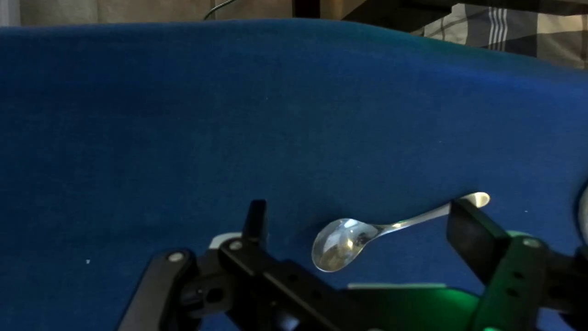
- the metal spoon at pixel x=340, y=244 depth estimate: 0.223 m
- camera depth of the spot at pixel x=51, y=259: 0.179 m
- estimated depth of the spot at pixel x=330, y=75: 0.230 m
